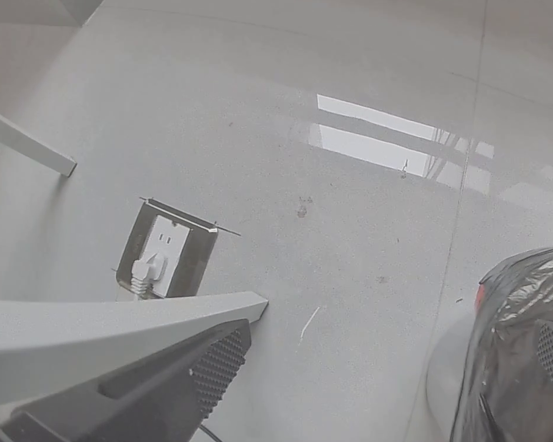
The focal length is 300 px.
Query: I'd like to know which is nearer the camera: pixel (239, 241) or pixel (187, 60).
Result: Pixel (239, 241).
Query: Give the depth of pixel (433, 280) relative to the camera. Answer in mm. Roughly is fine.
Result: Around 326mm.
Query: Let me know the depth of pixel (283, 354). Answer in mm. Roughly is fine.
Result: Around 351mm.
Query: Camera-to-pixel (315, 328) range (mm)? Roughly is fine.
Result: Around 348mm.
